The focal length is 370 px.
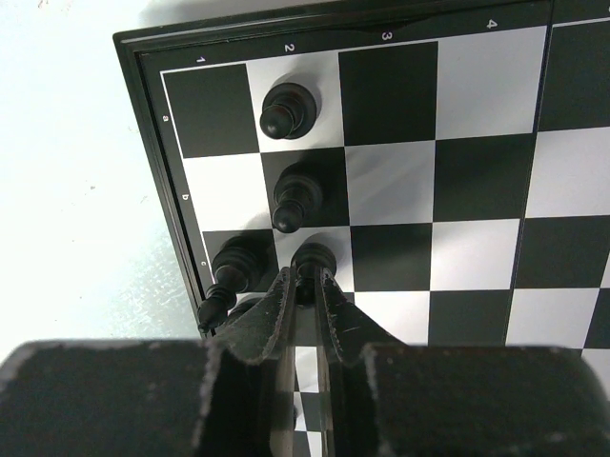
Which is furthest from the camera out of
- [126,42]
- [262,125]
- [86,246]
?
[86,246]

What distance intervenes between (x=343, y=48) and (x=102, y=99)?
119 millimetres

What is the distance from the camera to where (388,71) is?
135 mm

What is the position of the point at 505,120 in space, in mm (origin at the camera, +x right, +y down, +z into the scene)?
(73, -41, 138)

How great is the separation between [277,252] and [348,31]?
0.10 metres

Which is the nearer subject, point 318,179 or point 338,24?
point 338,24

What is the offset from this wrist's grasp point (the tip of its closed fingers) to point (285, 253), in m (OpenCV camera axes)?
(-0.010, -0.006, 0.026)

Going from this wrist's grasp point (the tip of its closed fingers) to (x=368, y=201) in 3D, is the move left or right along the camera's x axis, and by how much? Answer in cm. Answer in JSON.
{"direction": "right", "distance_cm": 2.6}

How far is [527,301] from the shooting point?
0.17 m

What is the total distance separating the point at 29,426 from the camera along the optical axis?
30mm

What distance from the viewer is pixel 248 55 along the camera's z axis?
0.458 feet

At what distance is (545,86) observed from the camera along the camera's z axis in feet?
0.43

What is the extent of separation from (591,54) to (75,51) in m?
0.21

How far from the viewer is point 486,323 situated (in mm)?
178

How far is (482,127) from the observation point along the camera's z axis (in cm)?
14.0

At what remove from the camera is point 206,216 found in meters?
0.17

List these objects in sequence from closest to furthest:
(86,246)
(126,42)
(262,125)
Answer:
(262,125) < (126,42) < (86,246)

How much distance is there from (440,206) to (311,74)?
7.4 centimetres

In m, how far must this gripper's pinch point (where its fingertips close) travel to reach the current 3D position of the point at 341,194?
0.04

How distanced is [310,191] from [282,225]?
0.079ft

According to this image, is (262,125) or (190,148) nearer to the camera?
(262,125)

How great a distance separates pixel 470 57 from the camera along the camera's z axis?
0.13 metres

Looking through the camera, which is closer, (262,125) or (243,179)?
(262,125)

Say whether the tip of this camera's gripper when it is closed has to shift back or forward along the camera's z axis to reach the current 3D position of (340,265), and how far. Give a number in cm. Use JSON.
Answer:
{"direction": "forward", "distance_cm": 2.5}

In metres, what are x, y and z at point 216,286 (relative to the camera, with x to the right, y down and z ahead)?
(-0.039, 0.023, 0.156)

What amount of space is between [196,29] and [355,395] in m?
0.14

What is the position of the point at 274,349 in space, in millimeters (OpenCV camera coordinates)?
(-6, 23, 71)
